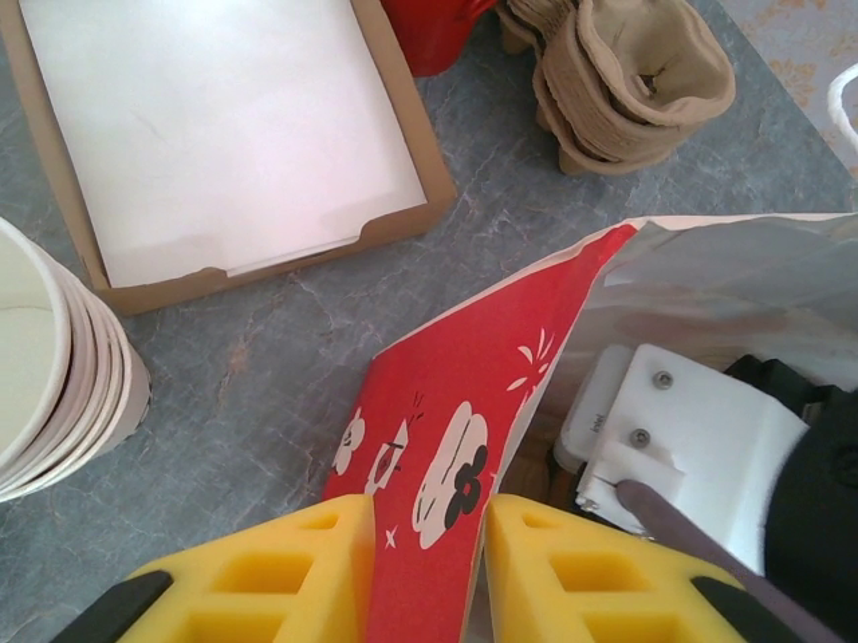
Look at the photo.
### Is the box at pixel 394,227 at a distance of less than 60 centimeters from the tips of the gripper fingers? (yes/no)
yes

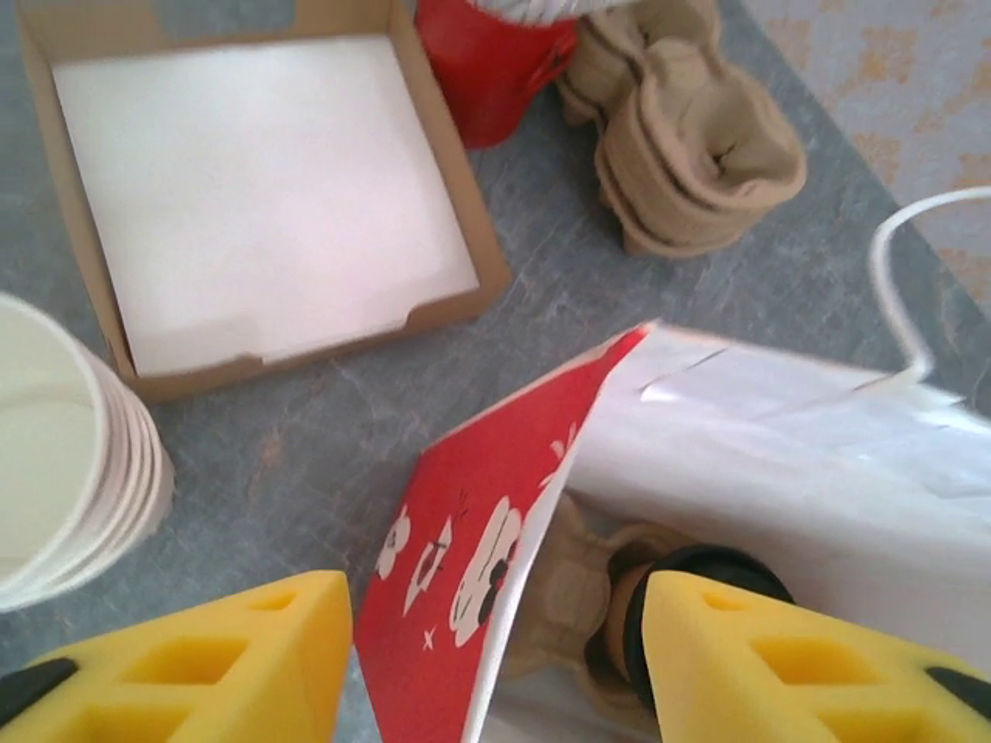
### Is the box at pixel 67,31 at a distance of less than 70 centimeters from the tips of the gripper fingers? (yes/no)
yes

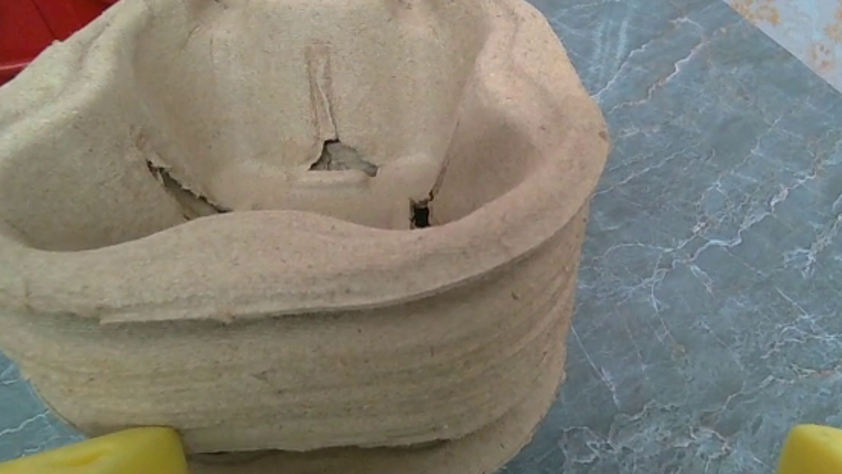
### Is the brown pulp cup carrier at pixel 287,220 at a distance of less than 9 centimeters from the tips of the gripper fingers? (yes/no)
yes

